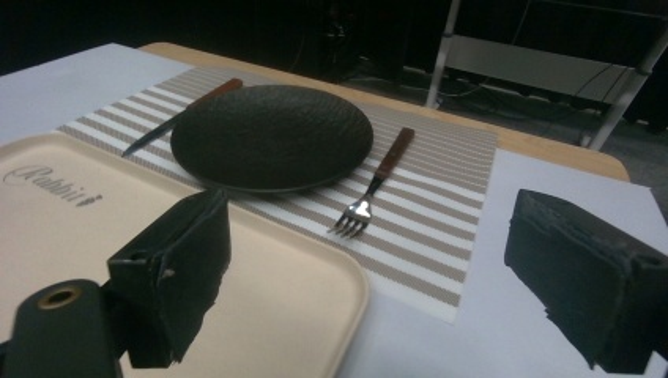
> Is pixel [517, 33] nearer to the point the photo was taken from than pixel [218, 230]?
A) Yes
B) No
B)
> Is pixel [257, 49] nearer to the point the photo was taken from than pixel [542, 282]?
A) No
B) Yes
A)
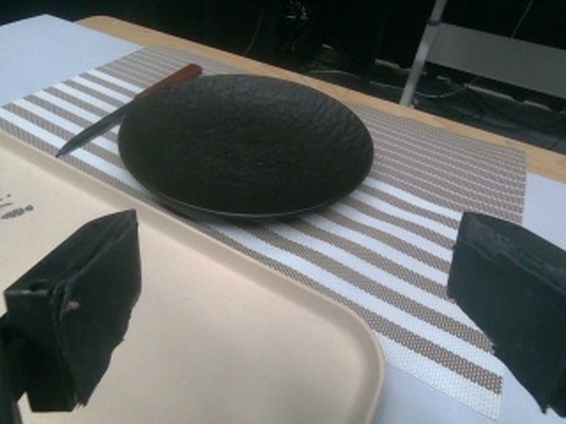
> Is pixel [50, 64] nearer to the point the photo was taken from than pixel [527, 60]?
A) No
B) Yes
B)
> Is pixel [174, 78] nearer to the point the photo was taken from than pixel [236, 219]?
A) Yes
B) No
B)
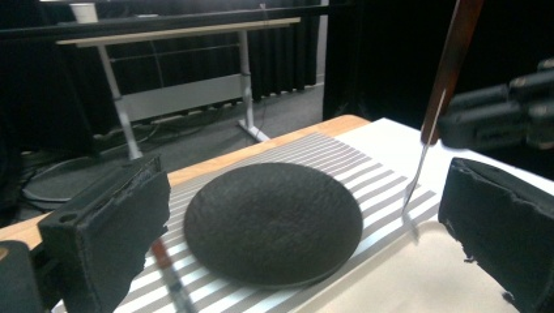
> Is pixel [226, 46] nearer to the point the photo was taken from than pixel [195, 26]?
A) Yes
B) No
B)
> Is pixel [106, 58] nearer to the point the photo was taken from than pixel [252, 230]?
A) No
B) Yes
A)
